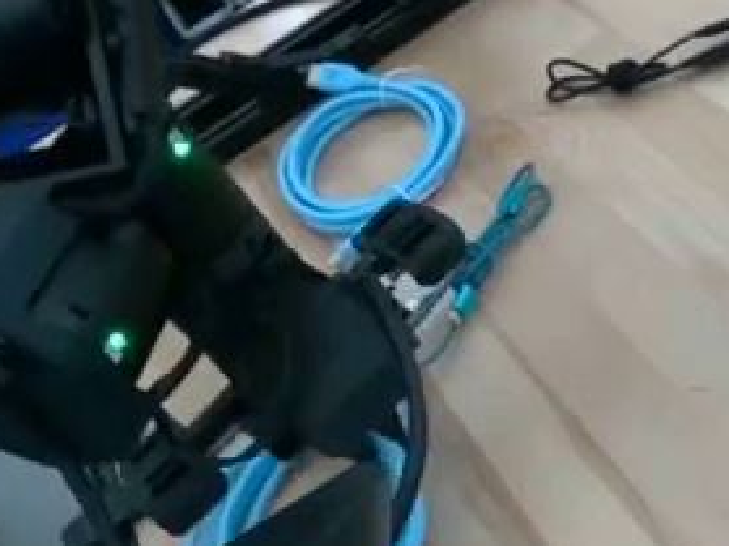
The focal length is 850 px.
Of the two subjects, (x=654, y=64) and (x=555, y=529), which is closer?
(x=555, y=529)

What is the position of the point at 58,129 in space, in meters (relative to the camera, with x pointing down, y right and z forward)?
(-0.047, -0.100, 0.304)

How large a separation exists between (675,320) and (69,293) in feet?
0.937

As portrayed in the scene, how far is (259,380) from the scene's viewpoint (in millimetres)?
345

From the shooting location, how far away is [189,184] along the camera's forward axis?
31.2cm

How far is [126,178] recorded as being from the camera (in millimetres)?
277

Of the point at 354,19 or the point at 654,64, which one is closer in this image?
the point at 654,64

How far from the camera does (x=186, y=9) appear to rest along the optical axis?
2.272 metres

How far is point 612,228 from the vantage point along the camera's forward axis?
468 millimetres

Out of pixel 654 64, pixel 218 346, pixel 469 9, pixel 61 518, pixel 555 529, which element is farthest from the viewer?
pixel 61 518

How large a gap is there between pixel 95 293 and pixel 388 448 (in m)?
0.175

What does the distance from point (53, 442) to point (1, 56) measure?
0.387 feet

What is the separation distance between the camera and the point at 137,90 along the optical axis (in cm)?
27.5

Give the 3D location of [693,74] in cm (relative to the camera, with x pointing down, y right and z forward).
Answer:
(-12.5, 20.6, 51.7)

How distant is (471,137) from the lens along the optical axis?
569 mm

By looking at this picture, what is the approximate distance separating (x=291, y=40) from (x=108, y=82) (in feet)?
1.469

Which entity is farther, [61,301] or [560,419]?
[560,419]

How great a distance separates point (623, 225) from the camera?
1.526 feet

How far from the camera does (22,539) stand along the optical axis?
1.647 meters

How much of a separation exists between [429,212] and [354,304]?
0.246ft

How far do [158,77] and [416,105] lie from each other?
0.321 meters

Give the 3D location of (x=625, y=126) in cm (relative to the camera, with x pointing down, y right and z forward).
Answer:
(-9.0, 16.1, 51.2)

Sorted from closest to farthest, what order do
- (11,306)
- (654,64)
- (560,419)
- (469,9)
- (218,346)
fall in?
(11,306) < (218,346) < (560,419) < (654,64) < (469,9)
